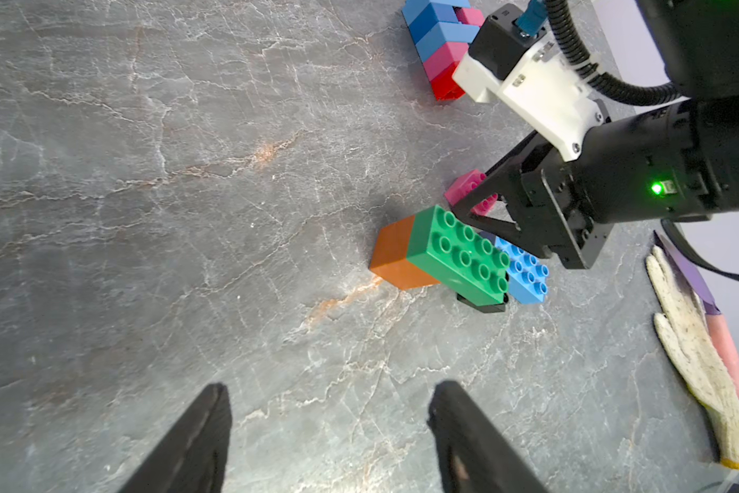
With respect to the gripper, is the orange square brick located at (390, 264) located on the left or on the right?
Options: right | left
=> right
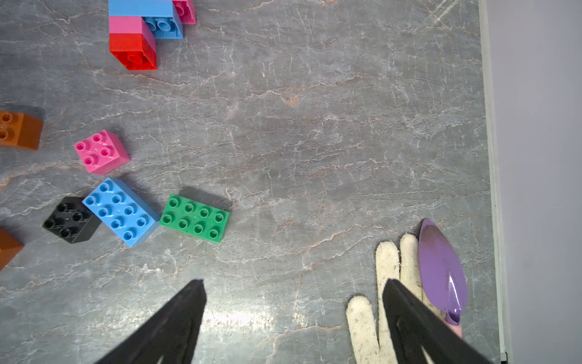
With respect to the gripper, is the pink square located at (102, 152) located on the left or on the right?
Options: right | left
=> left
